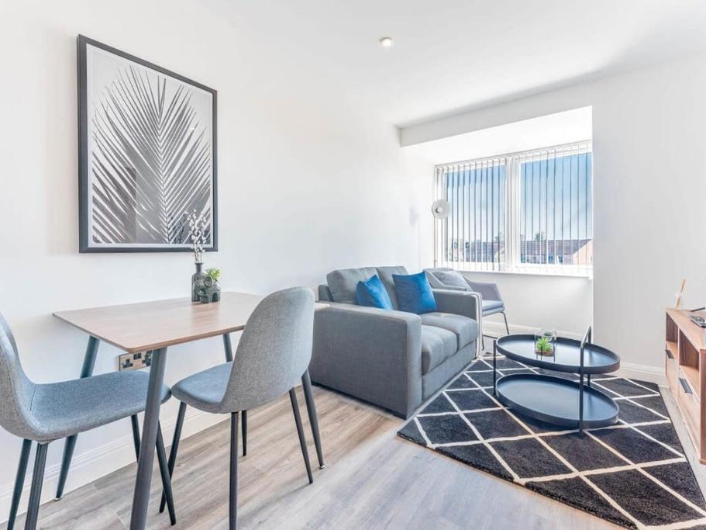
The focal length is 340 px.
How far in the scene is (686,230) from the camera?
252cm

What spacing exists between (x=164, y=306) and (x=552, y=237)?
13.0 ft

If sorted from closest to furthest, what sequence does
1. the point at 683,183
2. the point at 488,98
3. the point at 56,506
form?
the point at 56,506, the point at 683,183, the point at 488,98

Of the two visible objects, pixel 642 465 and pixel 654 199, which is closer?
pixel 642 465

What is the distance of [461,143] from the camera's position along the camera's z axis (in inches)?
152

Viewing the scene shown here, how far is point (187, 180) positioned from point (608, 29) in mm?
2865

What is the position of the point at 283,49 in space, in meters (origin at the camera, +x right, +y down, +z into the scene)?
(-0.50, -1.56, 2.47)

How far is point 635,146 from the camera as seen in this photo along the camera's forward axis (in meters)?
2.69

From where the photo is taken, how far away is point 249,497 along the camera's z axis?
1.50m

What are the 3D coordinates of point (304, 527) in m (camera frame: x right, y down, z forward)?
(-0.19, 1.02, 1.33)

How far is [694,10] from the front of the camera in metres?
2.02

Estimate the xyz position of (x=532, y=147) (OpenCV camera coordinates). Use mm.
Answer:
(2108, -1381, 3941)

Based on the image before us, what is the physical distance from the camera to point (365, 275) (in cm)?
308

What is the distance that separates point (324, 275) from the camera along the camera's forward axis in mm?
3027

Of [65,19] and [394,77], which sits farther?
[394,77]

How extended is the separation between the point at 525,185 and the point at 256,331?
157 inches

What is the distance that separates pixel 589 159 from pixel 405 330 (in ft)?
10.5

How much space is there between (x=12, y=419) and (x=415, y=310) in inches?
102

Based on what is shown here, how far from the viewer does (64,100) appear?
1.57 meters

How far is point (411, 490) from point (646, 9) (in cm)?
301

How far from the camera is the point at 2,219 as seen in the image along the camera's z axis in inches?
55.9

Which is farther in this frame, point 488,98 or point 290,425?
point 488,98

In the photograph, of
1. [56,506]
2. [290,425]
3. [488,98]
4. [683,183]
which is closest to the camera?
[56,506]
